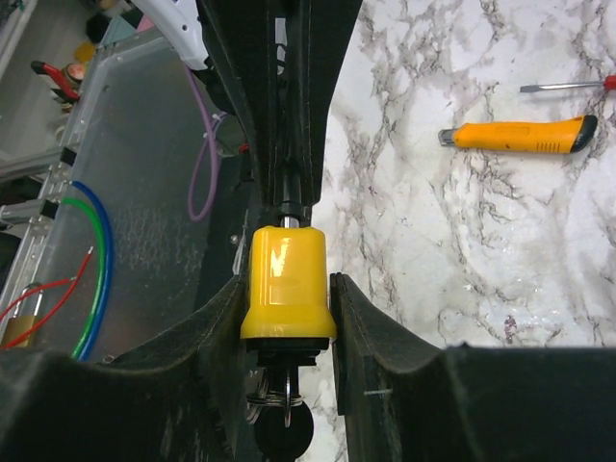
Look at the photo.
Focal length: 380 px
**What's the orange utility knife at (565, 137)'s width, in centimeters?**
2.9 cm

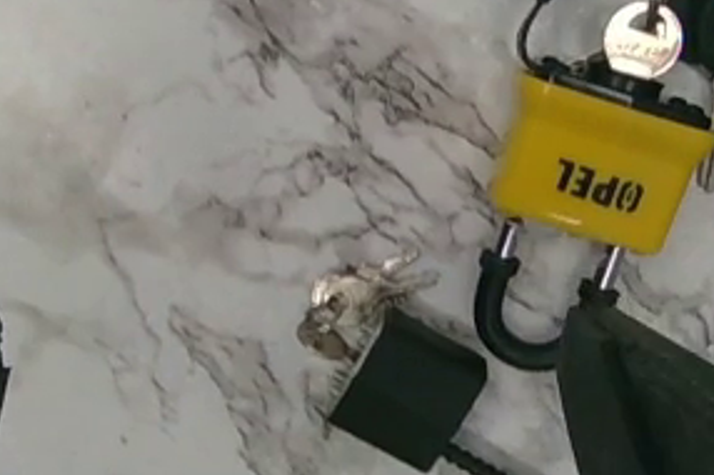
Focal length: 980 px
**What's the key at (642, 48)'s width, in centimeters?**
1.8 cm

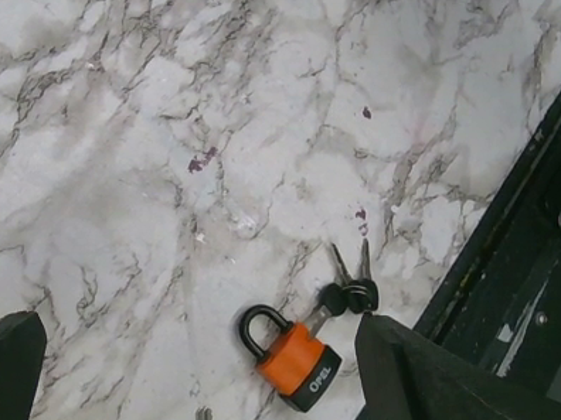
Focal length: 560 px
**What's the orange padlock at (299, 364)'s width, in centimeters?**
4.3 cm

